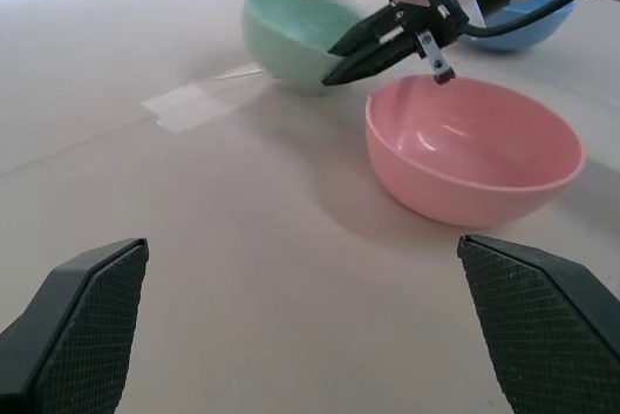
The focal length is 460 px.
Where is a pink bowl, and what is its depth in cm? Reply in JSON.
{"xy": [469, 151], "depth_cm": 33.8}
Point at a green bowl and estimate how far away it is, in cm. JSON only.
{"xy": [294, 21], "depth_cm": 43.1}
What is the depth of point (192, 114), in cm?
38.2
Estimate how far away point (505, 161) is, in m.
0.320
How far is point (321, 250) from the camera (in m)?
0.270
